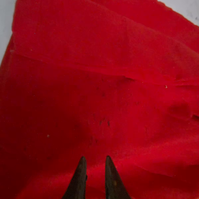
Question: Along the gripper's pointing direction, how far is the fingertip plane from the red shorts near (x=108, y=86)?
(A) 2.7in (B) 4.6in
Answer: (A) 2.7in

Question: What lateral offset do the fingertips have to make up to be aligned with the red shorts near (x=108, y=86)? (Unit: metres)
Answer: Right by 0.018m.

